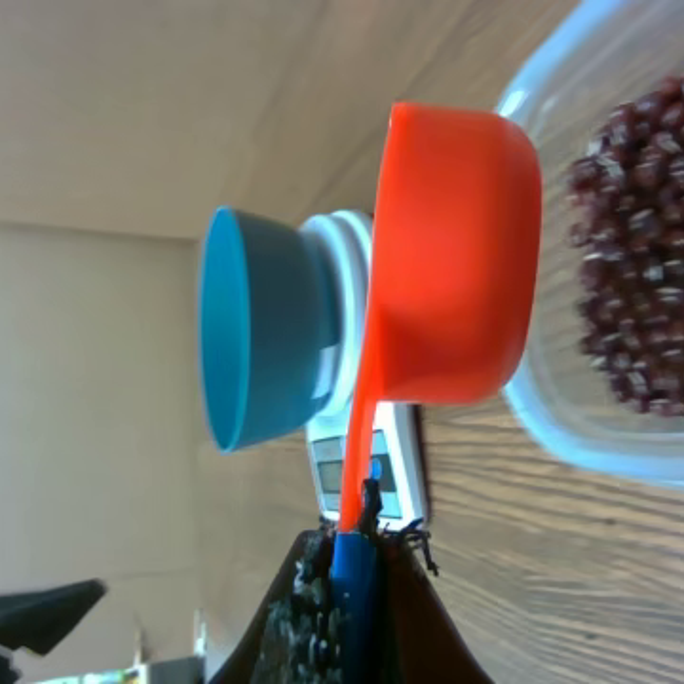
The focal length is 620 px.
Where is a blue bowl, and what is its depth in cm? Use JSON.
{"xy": [268, 312], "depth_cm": 35.6}
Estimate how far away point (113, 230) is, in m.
1.093
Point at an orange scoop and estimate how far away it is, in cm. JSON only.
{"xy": [458, 192], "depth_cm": 10.6}
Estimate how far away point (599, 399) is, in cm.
17.5
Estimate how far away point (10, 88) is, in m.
0.636
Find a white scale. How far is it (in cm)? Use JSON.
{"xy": [341, 228], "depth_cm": 40.5}
